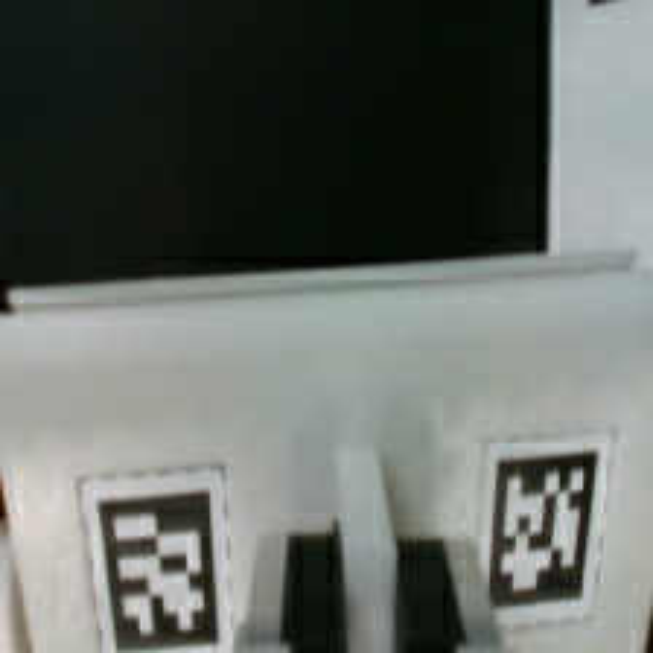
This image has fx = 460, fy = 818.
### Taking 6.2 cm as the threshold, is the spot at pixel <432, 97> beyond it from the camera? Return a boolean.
True

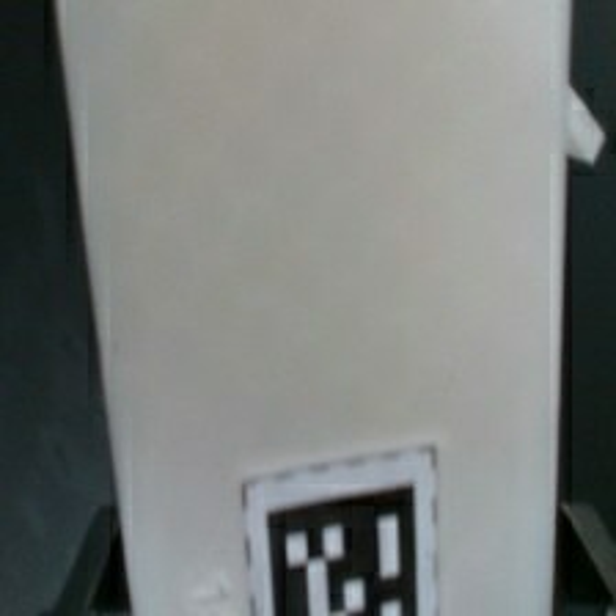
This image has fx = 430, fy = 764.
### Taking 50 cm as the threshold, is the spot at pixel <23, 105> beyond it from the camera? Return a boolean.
False

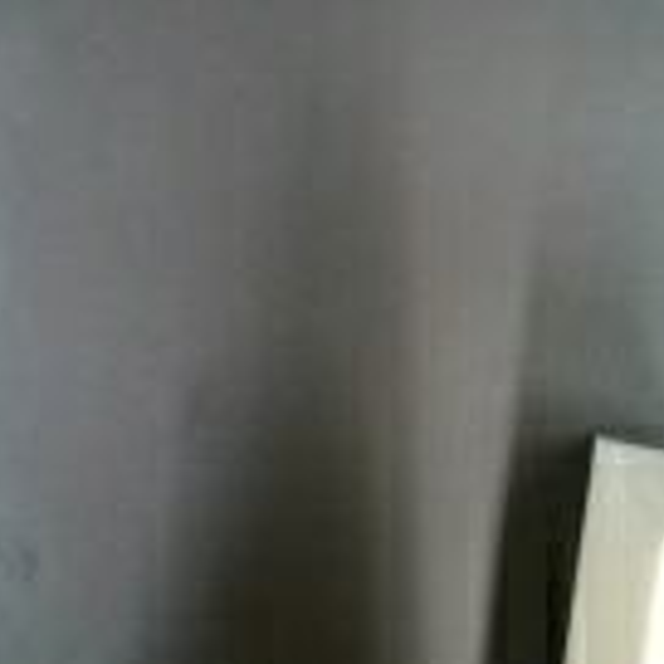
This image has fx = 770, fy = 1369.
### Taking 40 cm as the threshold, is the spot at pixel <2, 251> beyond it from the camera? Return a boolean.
False

